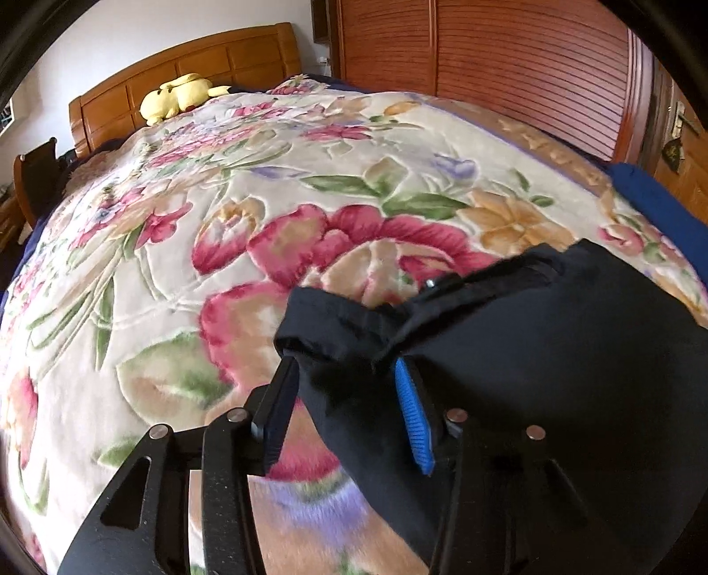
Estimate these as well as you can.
Operator: Guess how far the spot at pixel (313,65) is from the lens. Reply in plain English.
Robot: Roughly 112.8 cm.
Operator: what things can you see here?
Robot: a bed with a floral cover, black fabric, a yellow plush toy, a wooden headboard, slatted wooden doors and black gripper fingers
Operator: How far away does the floral blanket seen at (221,221) sit from the point where this was shot? Reply in plain English.
Robot: Roughly 25.6 cm.
Operator: I'd like to know how much farther the spot at pixel (488,185) is than the spot at pixel (271,335) from where the camera is. Reply in plain English.
Robot: 12.2 cm, approximately.
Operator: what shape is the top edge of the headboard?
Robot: the top edge of the headboard is gently curved, like a low arch.
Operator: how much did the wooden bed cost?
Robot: i can't tell what the bed cost from a photo.
